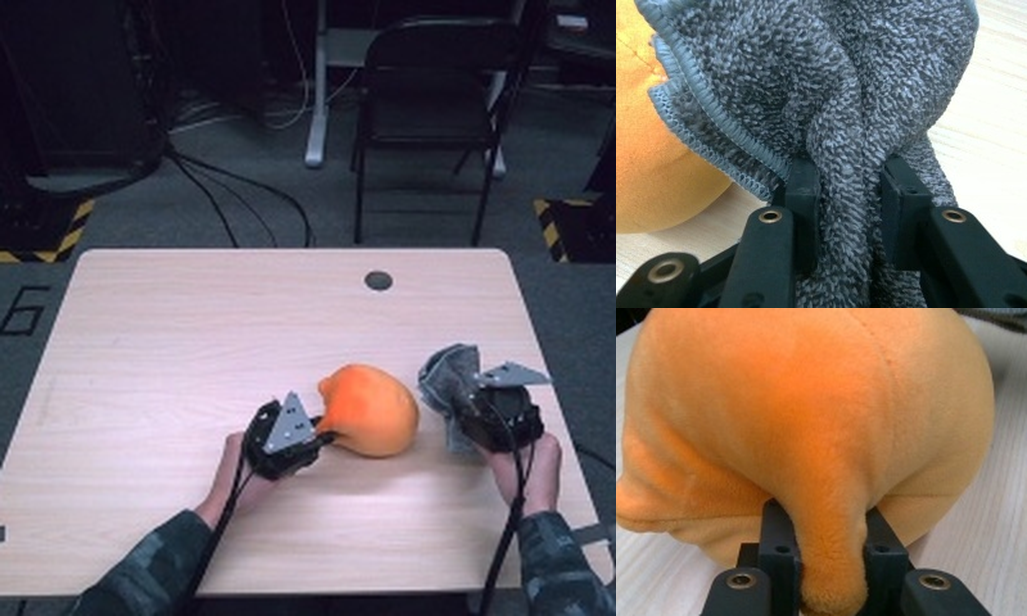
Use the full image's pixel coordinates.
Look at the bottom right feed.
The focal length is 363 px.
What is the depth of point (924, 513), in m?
0.117
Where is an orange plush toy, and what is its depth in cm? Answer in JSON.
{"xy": [808, 417], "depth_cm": 7.6}
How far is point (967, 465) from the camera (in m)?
0.103
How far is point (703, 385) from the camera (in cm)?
9.9
